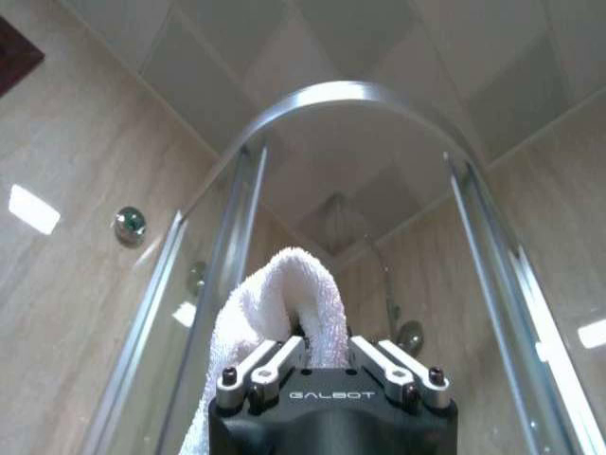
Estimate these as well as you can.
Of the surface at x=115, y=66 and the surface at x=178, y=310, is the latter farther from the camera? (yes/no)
No.
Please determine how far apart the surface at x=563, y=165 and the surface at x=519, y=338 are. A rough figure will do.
Roughly 0.76 meters.
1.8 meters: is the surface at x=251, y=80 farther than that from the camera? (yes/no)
No.
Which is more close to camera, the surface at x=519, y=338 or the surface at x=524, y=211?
The surface at x=519, y=338.
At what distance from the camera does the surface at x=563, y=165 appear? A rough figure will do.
Roughly 1.05 meters.
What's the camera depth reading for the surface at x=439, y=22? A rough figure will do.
Roughly 0.99 meters.
